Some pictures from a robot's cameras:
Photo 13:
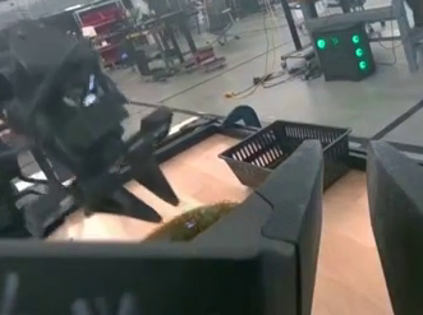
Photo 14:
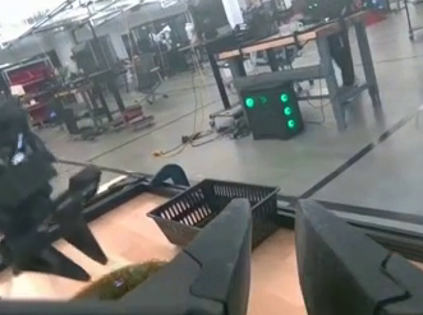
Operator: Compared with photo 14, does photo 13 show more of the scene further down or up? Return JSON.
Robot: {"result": "down"}
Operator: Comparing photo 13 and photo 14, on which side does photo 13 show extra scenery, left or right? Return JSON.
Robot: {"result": "left"}
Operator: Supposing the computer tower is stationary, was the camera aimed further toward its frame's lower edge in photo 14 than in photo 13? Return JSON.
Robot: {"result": "no"}
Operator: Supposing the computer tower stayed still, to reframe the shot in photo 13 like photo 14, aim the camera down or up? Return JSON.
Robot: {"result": "up"}
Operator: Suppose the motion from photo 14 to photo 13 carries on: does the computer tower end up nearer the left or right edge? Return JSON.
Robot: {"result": "right"}
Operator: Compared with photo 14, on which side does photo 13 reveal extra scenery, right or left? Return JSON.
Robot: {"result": "left"}
